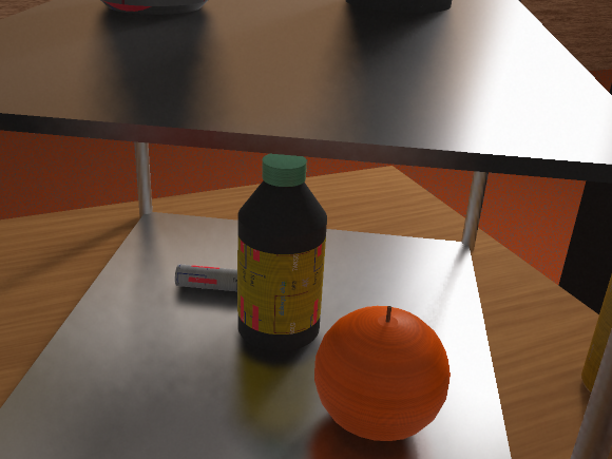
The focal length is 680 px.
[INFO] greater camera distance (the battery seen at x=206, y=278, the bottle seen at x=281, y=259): battery
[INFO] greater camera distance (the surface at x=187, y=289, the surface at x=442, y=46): surface at x=187, y=289
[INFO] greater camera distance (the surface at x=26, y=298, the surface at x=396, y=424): surface at x=26, y=298
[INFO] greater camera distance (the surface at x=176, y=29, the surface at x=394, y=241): surface at x=394, y=241
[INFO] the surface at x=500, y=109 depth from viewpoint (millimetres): 275
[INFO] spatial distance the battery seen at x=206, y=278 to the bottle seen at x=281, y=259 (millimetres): 115
